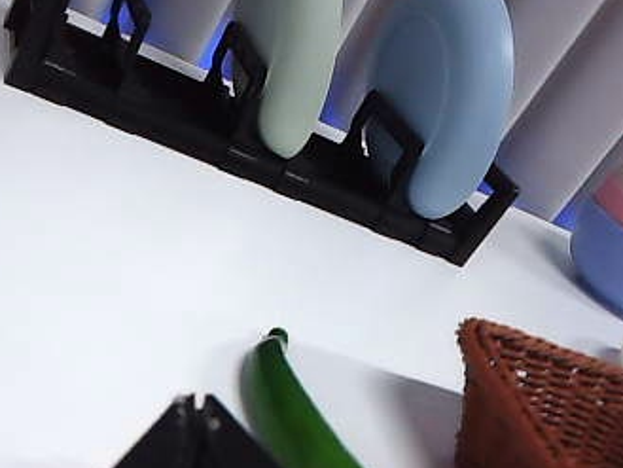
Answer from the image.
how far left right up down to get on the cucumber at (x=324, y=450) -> 53 mm right and 129 mm down.
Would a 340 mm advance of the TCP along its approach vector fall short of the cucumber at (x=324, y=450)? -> Nope
